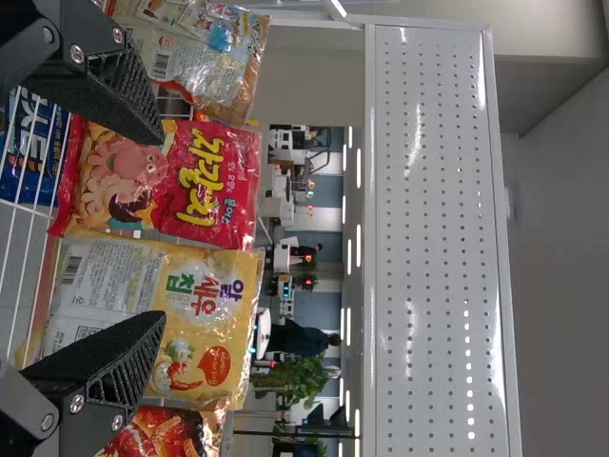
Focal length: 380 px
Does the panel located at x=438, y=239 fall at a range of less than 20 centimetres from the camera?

no

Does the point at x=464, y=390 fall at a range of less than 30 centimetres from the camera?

no

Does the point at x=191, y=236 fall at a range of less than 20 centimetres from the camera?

no

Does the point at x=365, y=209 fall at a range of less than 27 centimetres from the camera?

no

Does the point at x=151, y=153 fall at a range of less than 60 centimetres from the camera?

yes

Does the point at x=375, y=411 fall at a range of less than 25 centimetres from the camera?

no

